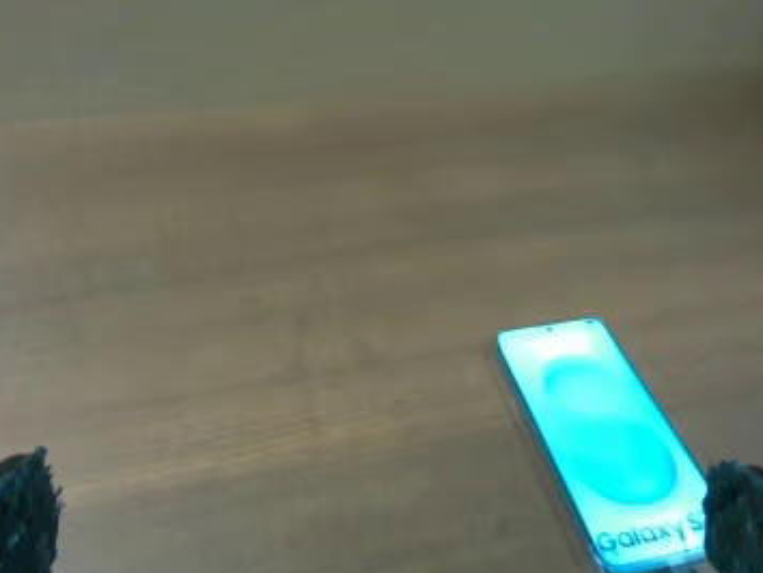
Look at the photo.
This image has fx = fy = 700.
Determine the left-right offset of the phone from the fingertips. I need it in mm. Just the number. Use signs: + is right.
111
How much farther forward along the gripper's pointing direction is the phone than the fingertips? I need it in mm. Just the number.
183
